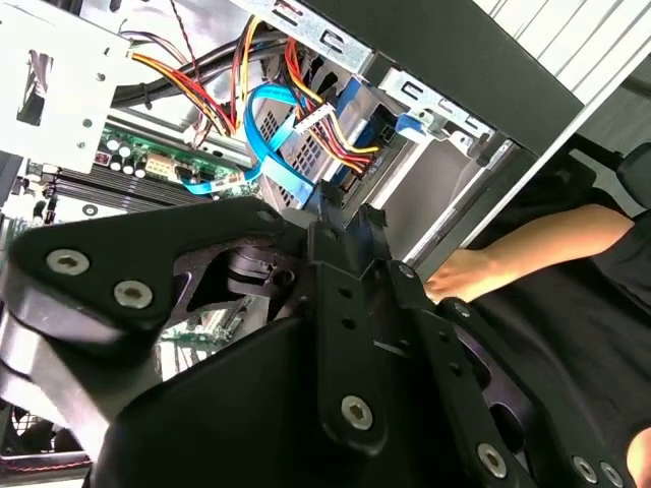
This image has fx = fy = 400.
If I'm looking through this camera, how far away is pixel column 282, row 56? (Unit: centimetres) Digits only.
28.9

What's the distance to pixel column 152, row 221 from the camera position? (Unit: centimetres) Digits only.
8.5

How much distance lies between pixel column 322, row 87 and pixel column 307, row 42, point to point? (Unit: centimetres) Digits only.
10.6

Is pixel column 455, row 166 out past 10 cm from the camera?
yes

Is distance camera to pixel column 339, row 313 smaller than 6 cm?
no

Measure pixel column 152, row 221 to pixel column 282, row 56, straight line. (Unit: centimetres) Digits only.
24.2

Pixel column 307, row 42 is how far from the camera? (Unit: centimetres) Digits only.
16.1

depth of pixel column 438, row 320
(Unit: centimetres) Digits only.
9.9

